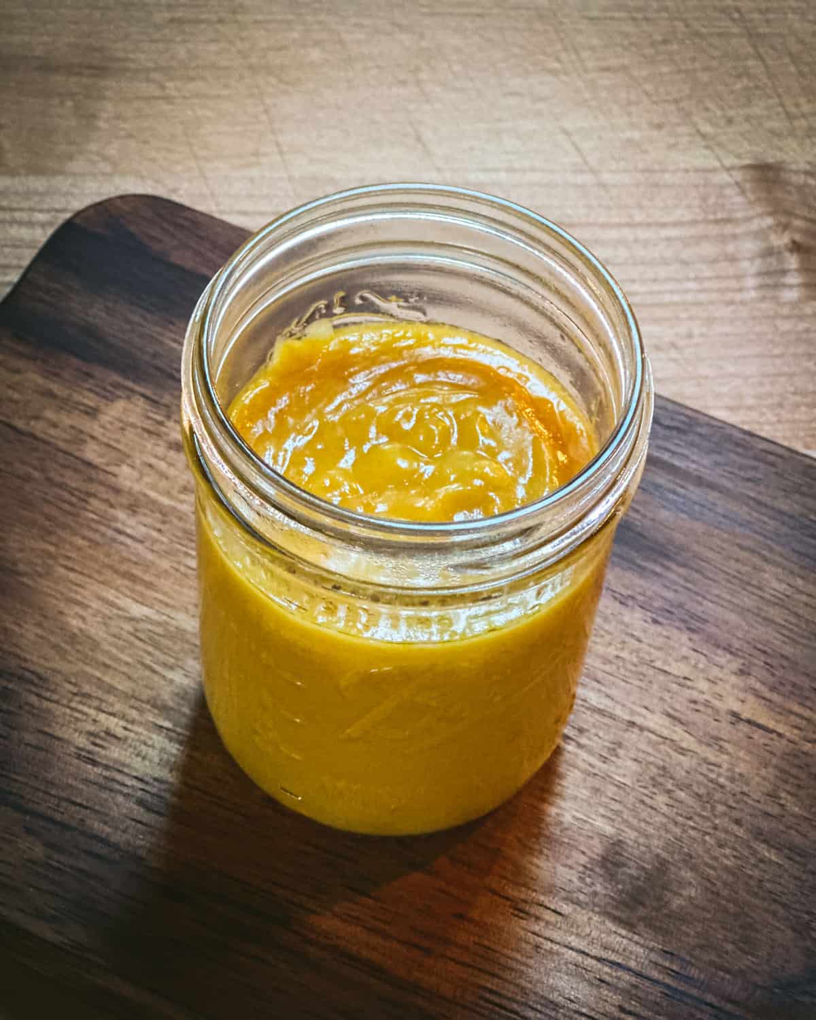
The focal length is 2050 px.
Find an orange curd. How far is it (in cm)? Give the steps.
Position in the image: (353, 659)
Edge pixels: (373, 830), (418, 324)
Size in the image = √((418 - 373)² + (830 - 324)²) = 508 px
Real size ≈ 9.4 cm
Depth = focal length × real size / size in the image = 2050 × 9.4 / 508 = 37.9 cm
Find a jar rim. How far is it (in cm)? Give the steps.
Position in the image: (399, 525)
Edge pixels: (197, 354), (650, 409)
Size in the image = √((650 - 197)² + (409 - 354)²) = 456 px
Real size ≈ 7.8 cm
Depth = focal length × real size / size in the image = 2050 × 7.8 / 456 = 35.1 cm
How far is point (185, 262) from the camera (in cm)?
48.5
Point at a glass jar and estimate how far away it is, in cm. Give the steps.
Position in the image: (385, 598)
Edge pixels: (370, 832), (436, 190)
Size in the image = √((436 - 370)² + (832 - 190)²) = 645 px
Real size ≈ 11.8 cm
Depth = focal length × real size / size in the image = 2050 × 11.8 / 645 = 37.5 cm
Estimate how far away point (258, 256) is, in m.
0.384
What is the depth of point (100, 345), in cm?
46.9
